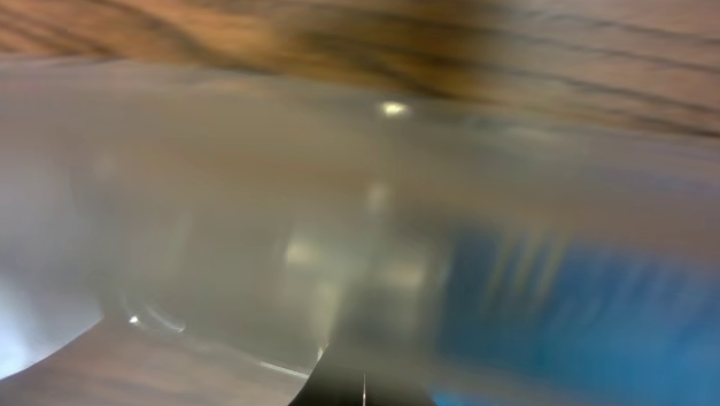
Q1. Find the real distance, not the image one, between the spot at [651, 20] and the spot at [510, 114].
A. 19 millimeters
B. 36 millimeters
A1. B

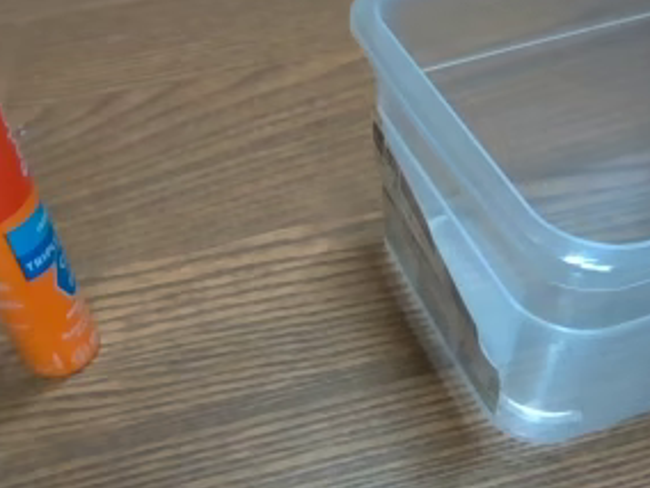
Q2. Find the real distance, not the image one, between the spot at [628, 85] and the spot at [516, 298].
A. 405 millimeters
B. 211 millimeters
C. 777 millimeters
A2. B

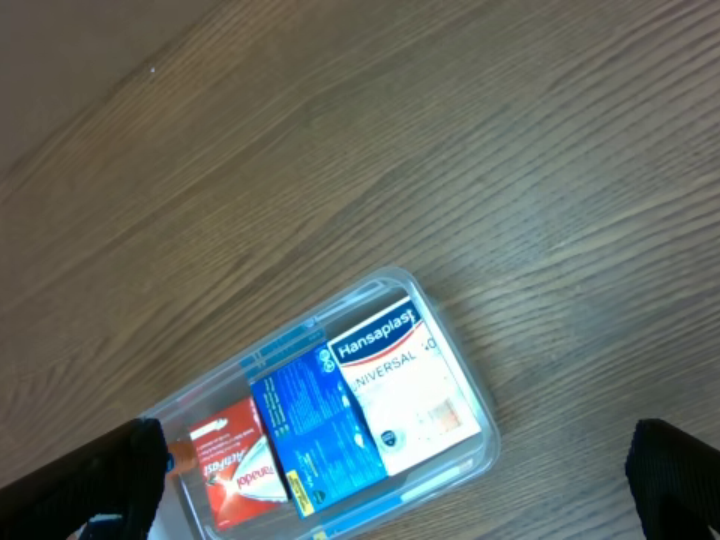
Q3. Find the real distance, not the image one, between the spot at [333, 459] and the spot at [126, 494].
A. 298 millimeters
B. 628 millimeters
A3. A

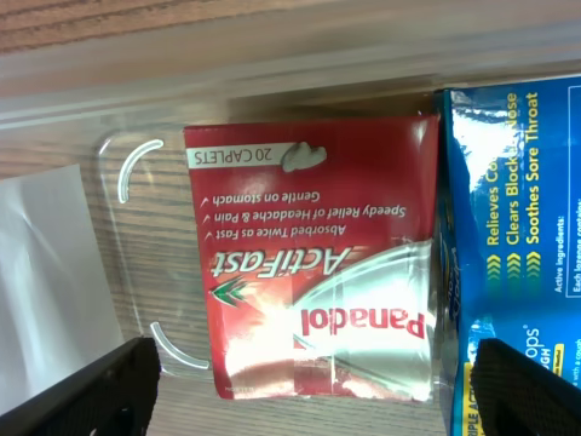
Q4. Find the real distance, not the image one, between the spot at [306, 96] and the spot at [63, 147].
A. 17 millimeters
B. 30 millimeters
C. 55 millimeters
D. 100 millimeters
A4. D

